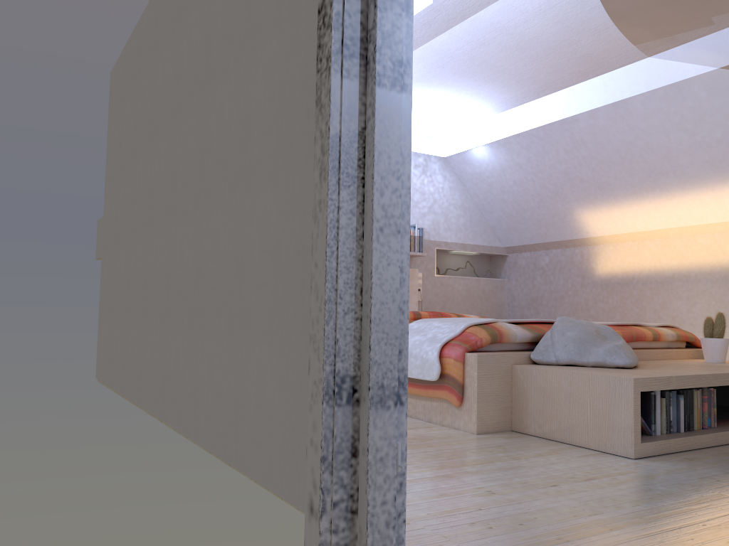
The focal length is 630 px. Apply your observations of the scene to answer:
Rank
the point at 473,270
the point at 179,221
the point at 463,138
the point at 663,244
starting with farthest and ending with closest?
the point at 473,270
the point at 463,138
the point at 663,244
the point at 179,221

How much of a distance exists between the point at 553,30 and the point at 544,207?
93.2 inches

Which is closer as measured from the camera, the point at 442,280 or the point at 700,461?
the point at 700,461

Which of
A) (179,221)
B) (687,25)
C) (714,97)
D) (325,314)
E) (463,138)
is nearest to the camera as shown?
(325,314)

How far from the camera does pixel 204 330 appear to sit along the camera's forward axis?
2535 mm

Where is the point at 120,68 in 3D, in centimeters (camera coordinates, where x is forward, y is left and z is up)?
(458, 177, 148)

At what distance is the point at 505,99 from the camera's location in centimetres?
537

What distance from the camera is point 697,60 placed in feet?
14.0

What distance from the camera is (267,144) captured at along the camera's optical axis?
2.06 meters

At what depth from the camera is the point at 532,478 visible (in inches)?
81.5

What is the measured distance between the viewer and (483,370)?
2.85 metres

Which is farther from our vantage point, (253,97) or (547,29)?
(547,29)

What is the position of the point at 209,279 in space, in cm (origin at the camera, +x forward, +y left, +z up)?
(251, 62, -2)

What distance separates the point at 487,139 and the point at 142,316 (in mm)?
3833

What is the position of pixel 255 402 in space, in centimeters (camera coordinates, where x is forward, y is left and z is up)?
(203, 35, -42)

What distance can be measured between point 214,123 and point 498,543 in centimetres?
189

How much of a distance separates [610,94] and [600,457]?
3.37 metres

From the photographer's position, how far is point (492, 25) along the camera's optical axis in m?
4.03

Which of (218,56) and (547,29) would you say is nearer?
(218,56)

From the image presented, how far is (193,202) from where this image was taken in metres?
2.76

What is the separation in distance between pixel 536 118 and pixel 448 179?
138 cm

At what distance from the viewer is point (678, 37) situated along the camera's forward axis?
4.14m

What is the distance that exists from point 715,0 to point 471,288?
3694mm
